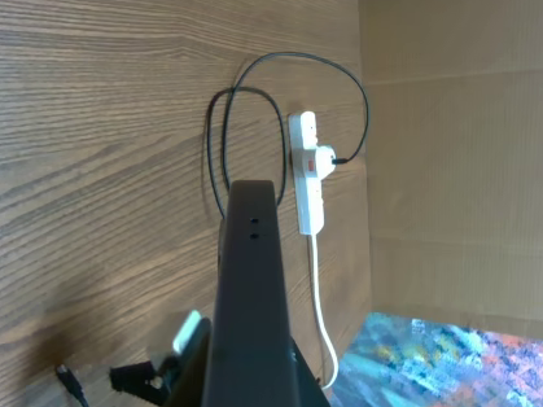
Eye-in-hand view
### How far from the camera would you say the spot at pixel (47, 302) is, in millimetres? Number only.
331

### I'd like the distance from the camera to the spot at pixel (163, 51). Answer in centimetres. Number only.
43.7

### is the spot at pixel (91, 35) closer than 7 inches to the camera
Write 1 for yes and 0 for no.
0

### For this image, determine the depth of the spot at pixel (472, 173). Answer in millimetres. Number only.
962

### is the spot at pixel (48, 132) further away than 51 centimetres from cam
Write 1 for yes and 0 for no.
0

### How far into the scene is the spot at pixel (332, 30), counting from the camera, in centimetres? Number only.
84.8

